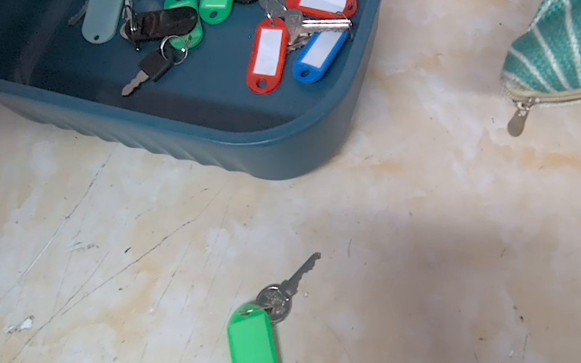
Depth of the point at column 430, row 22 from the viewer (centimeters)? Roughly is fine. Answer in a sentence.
Its depth is about 26 cm.
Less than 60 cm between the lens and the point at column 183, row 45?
yes
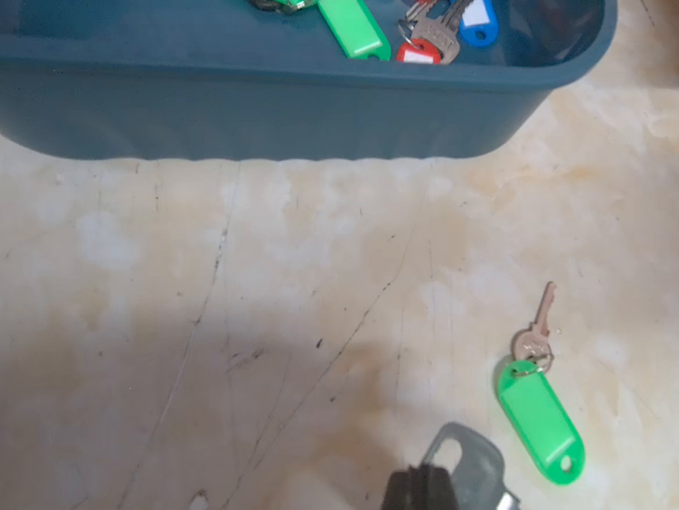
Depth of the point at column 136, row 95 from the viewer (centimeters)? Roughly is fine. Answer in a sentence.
Its depth is about 13 cm.
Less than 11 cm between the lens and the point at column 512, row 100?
no
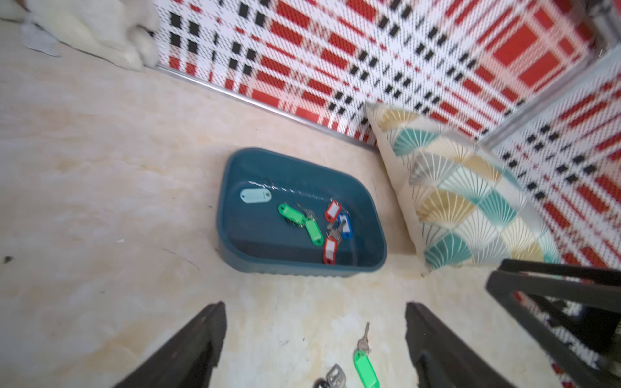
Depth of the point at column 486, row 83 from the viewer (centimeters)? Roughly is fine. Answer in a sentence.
Its depth is about 57 cm.
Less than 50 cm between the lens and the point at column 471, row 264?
yes
